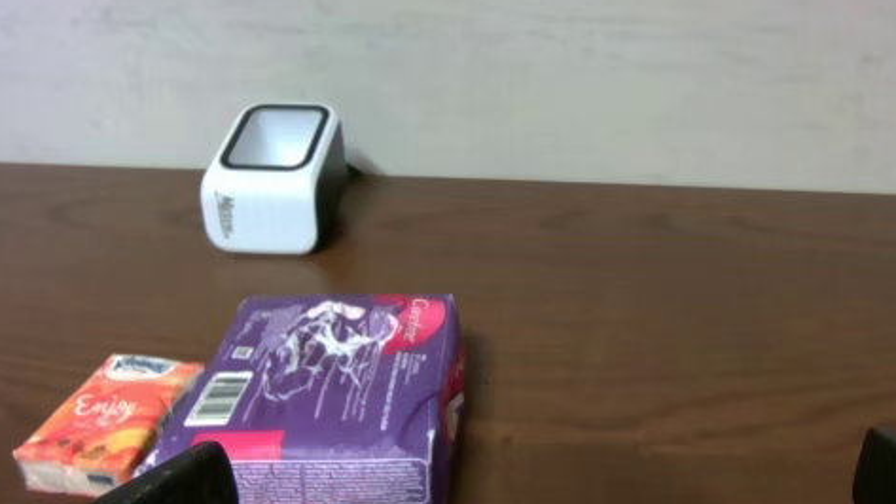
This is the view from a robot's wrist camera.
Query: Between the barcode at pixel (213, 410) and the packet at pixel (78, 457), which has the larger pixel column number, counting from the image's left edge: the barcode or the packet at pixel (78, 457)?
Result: The barcode.
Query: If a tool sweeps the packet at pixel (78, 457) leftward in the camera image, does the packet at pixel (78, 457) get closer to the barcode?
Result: No.
